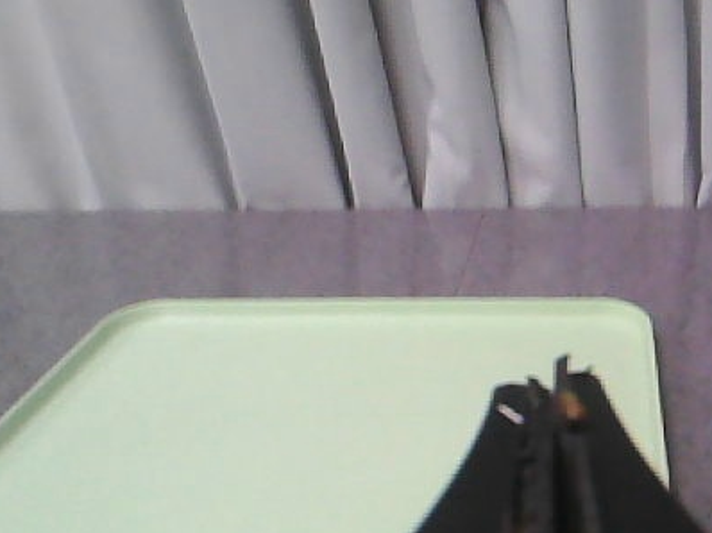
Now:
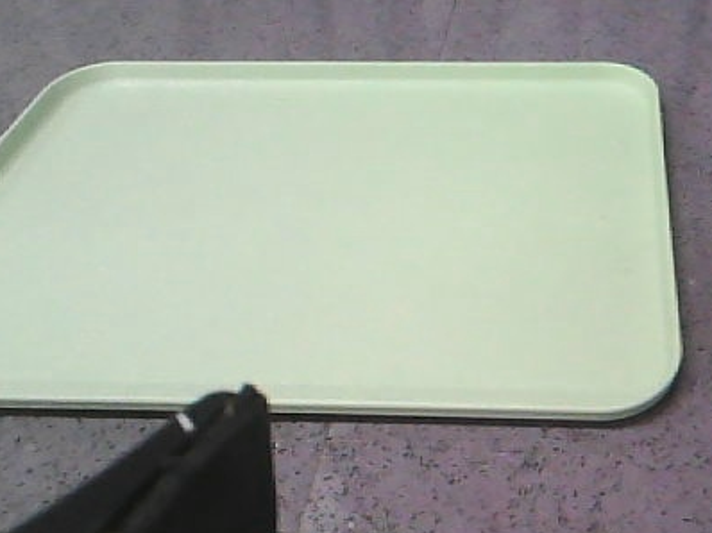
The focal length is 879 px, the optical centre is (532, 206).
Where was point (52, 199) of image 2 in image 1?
[98, 418]
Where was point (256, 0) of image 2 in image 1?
[293, 251]
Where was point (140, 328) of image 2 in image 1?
[170, 532]
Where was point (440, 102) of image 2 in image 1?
[455, 334]
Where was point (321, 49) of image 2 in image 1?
[349, 290]
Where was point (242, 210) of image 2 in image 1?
[271, 426]
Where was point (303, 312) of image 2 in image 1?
[322, 517]
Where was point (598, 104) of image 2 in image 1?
[597, 336]
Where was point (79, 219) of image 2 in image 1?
[121, 435]
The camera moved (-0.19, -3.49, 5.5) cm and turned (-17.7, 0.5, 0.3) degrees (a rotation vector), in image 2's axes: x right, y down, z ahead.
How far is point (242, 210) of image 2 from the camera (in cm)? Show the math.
Same point in image 1: (271, 426)
Lens distortion: small
With the camera's turn undone = (271, 426) rotated by (17.7, -0.5, -0.3) degrees = (271, 151)
Parallax in y = 151 - 210 = -59 px
Pixels from centre = 151 - 206 = -55 px
Depth = (focal length * move down - pixels from centre * move ahead) / parallax = (879 * (-3.49) - (-55) * 5.5) / (-59) = (-3067.71 - (-302.5)) / (-59) = -2765.21 / (-59) = 46.9 cm
